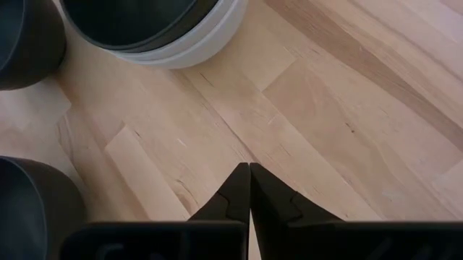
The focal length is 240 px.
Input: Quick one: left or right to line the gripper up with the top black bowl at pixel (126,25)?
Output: Left
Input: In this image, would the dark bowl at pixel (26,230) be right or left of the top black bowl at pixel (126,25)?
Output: Left
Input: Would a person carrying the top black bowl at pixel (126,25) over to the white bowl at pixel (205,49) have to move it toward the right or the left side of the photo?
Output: Right
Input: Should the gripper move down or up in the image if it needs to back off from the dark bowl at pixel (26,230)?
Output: Up
